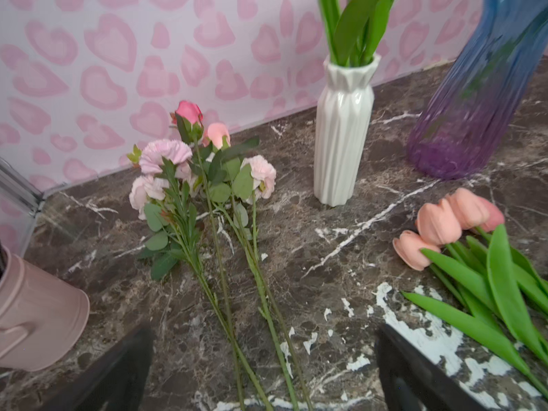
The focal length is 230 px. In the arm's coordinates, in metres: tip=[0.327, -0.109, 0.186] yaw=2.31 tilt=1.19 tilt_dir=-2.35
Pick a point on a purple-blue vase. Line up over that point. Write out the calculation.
Purple-blue vase: pixel (458, 132)
Where the gripper would land: (285, 383)
Error right in the picture ≈ 0.244 m
Error up in the picture ≈ 0.239 m
Picture right, in the arm's axes = (cos(yaw), sin(yaw)) = (cos(2.31), sin(2.31)) = (-0.674, 0.739)
Picture up, in the arm's axes = (-sin(yaw), cos(yaw)) = (-0.739, -0.674)
Move = error right · picture right + error up · picture up = 0.244 · (-0.674, 0.739) + 0.239 · (-0.739, -0.674) = (-0.341, 0.019) m
Goal = tip + move = (0.327, -0.109) + (-0.341, 0.019) = (-0.014, -0.090) m
Length of the move = √((-0.341)² + 0.019²) = 0.342 m
Already lined up (within 0.02 m)? 0.342 ≥ 0.02, so no
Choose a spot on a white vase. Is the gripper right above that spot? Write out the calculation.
White vase: pixel (346, 100)
Where the gripper would land: (285, 383)
Error right in the picture ≈ 0.084 m
Error up in the picture ≈ 0.206 m
Picture right, in the arm's axes = (cos(yaw), sin(yaw)) = (cos(2.31), sin(2.31)) = (-0.674, 0.739)
Picture up, in the arm's axes = (-sin(yaw), cos(yaw)) = (-0.739, -0.674)
Move = error right · picture right + error up · picture up = 0.084 · (-0.674, 0.739) + 0.206 · (-0.739, -0.674) = (-0.209, -0.077) m
Goal = tip + move = (0.327, -0.109) + (-0.209, -0.077) = (0.118, -0.186) m
Length of the move = √((-0.209)² + (-0.077)²) = 0.223 m
Lined up (within 0.02 m)? 0.223 ≥ 0.02, so no
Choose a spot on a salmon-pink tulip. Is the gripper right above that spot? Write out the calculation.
Salmon-pink tulip: pixel (408, 246)
Where the gripper would land: (285, 383)
Error right in the picture ≈ 0.150 m
Error up in the picture ≈ 0.117 m
Picture right, in the arm's axes = (cos(yaw), sin(yaw)) = (cos(2.31), sin(2.31)) = (-0.674, 0.739)
Picture up, in the arm's axes = (-sin(yaw), cos(yaw)) = (-0.739, -0.674)
Move = error right · picture right + error up · picture up = 0.150 · (-0.674, 0.739) + 0.117 · (-0.739, -0.674) = (-0.188, 0.032) m
Goal = tip + move = (0.327, -0.109) + (-0.188, 0.032) = (0.139, -0.077) m
Length of the move = √((-0.188)² + 0.032²) = 0.191 m
Lined up (within 0.02 m)? 0.191 ≥ 0.02, so no
